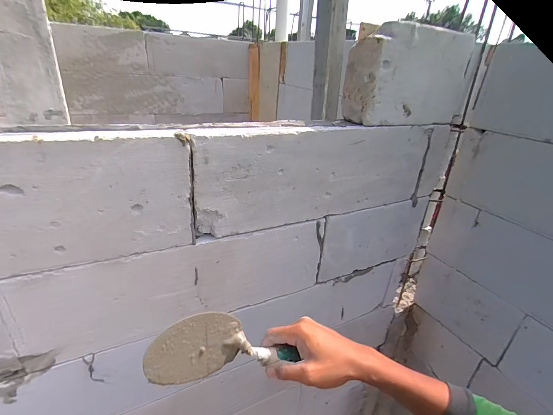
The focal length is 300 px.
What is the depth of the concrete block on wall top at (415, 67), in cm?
66.9
